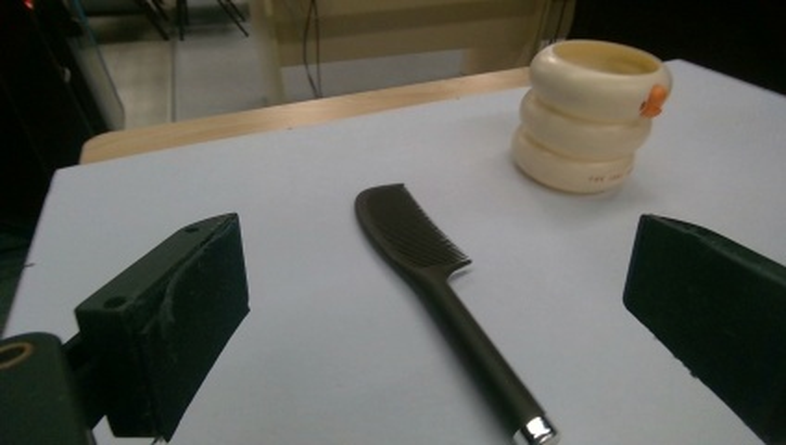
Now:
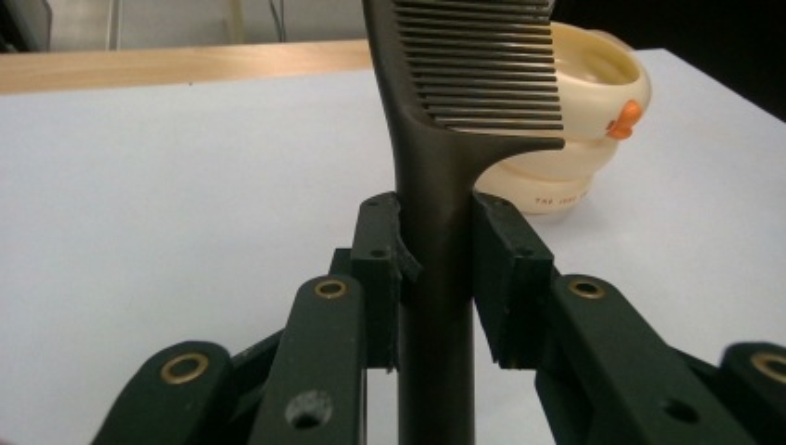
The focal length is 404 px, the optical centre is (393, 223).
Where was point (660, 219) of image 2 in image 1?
[702, 189]
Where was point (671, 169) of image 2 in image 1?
[705, 150]
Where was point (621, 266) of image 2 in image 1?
hidden
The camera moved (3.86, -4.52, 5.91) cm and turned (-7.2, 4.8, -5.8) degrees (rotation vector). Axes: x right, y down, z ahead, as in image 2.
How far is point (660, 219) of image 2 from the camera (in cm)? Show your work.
Same point in image 1: (702, 189)
Lens distortion: small
Without the rotation = (702, 189) rotated by (7.2, -4.8, 5.8) degrees = (659, 169)
Shift in y = 169 − 219 = -50 px
Pixels from centre = 169 − 223 = -54 px
Depth = (focal length × move down − pixels from centre × move ahead) / shift = (404 × (-4.52) − (-54) × 5.91) / (-50) = (-1826.08 − (-319.14)) / (-50) = -1506.94 / (-50) = 30.1 cm
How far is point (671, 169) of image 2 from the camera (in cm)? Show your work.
Same point in image 1: (705, 150)
Lens distortion: small
Without the rotation = (705, 150) rotated by (7.2, -4.8, 5.8) degrees = (669, 132)
Shift in y = 132 − 169 = -37 px
Pixels from centre = 132 − 223 = -91 px
Depth = (focal length × move down − pixels from centre × move ahead) / shift = (404 × (-4.52) − (-91) × 5.91) / (-37) = (-1826.08 − (-537.81)) / (-37) = -1288.27 / (-37) = 34.8 cm
